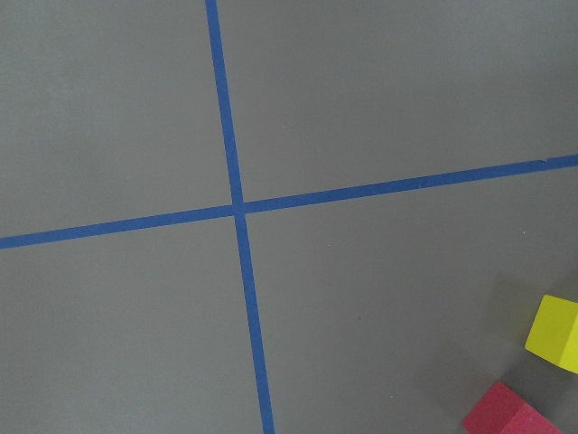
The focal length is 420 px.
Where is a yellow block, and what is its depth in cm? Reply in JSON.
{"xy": [553, 339], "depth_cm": 32.6}
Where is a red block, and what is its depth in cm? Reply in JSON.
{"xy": [502, 413], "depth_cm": 32.6}
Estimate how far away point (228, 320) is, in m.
0.373
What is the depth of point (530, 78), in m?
0.365
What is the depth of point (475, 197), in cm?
36.5
